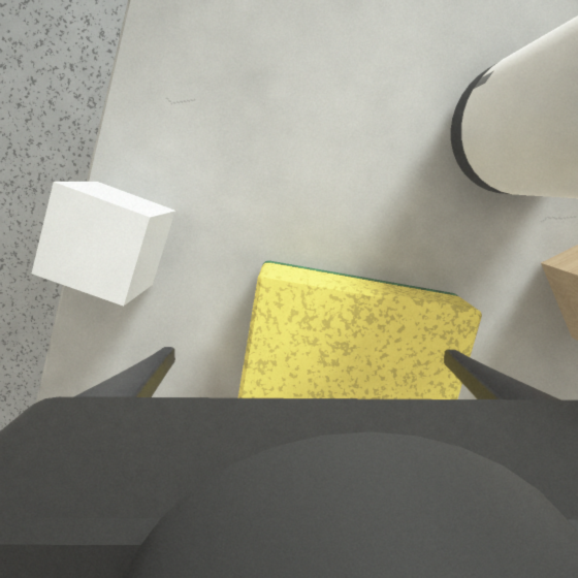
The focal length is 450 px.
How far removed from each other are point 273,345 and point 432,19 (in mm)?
168

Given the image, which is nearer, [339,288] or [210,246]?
[339,288]

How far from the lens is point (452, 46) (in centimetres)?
20.9

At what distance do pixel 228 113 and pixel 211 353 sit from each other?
0.12 metres

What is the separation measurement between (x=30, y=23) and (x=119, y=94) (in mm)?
984

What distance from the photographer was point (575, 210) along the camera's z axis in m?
0.23

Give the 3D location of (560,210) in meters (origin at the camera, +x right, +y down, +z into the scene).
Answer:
(0.138, -0.040, 0.226)

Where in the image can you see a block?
(101, 241)

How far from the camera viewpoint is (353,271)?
0.770 feet

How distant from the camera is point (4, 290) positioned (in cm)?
108.3

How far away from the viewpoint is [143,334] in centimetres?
24.4

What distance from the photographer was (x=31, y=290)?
1.08 meters

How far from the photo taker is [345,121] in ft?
0.71

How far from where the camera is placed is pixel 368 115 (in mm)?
216

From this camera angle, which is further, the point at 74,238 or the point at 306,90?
the point at 306,90

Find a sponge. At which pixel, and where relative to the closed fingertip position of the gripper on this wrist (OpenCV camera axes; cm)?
(352, 338), offset (2.2, -0.2, 4.1)

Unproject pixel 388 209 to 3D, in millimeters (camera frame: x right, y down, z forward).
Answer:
(51, -41, 227)

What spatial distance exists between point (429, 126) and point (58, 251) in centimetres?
18.1

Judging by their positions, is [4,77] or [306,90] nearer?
[306,90]
